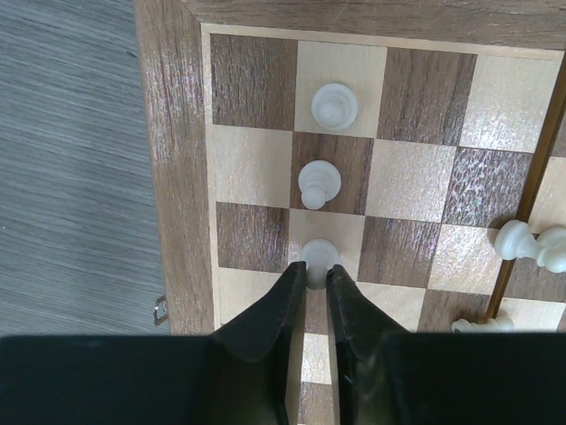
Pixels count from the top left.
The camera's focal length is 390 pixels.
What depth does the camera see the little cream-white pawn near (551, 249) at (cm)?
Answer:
15 centimeters
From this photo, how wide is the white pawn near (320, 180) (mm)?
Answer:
16 millimeters
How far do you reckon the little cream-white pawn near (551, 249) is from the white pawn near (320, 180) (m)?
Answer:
0.09 meters
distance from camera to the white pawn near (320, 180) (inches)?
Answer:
6 inches
